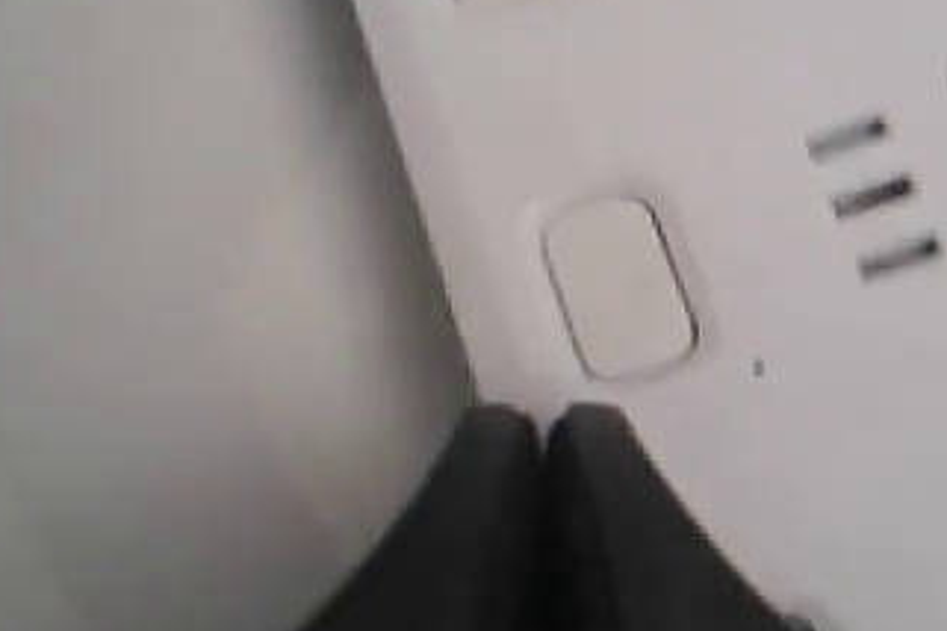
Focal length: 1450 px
camera-to-switch at 606,255 distance: 13.9 centimetres
the switch at 606,255 maximum length: 1.7 centimetres
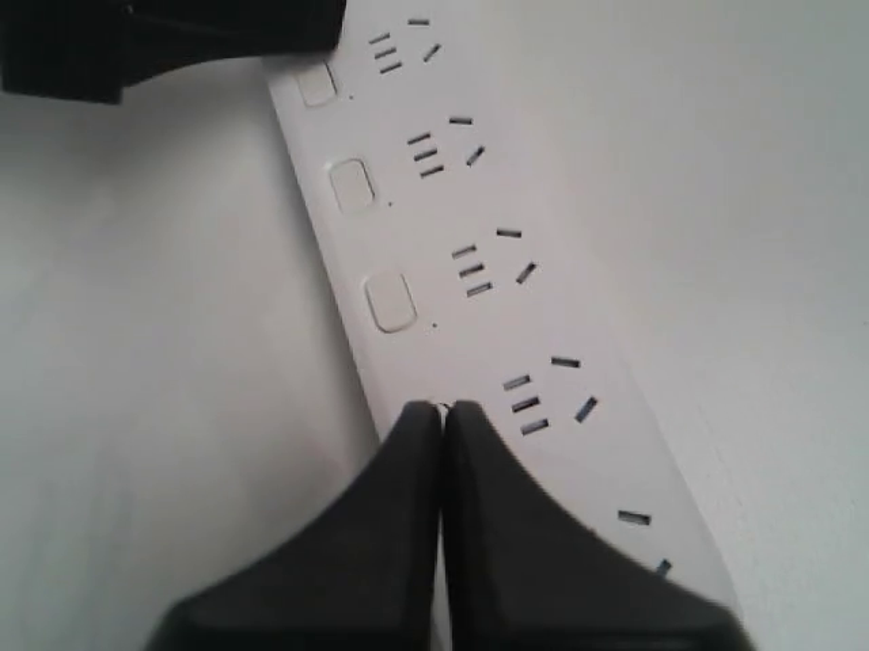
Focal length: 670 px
camera-to-switch at 394,311 distance: 19.6 centimetres
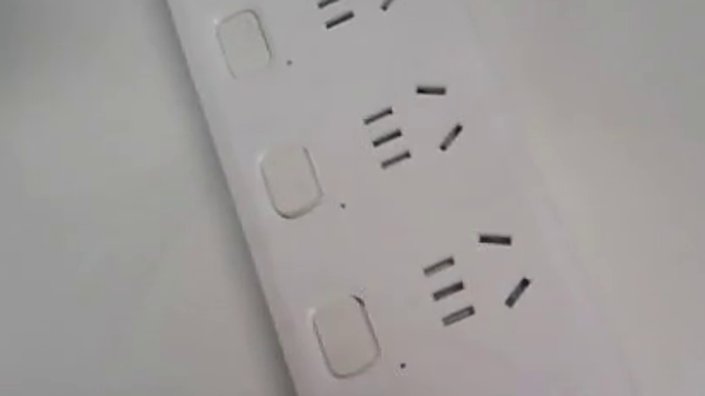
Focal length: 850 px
camera-to-switch at 343,324 distance: 19.5 centimetres
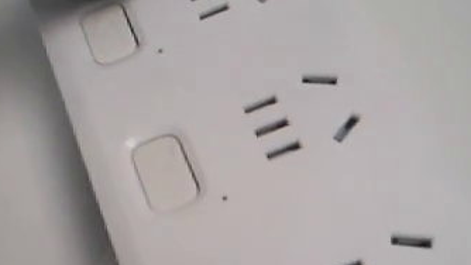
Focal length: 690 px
camera-to-switch at 109,34 distance: 15.5 centimetres
